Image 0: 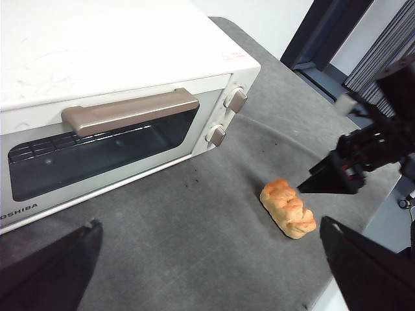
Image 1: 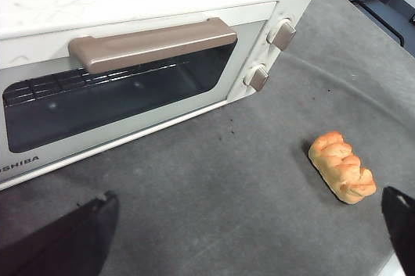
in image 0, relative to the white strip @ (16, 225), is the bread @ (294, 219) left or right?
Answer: right
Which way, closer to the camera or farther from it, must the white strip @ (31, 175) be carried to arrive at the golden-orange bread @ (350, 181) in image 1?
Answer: farther
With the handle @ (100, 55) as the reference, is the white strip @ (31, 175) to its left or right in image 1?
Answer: left
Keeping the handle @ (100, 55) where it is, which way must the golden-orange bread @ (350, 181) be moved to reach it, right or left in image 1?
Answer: left
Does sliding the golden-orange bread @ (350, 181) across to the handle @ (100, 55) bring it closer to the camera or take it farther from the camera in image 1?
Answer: closer
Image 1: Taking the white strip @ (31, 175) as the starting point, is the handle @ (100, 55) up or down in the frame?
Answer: up
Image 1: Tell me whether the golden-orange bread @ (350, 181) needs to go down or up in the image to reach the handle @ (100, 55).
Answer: up
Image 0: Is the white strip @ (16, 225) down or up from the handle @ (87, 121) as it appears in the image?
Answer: down
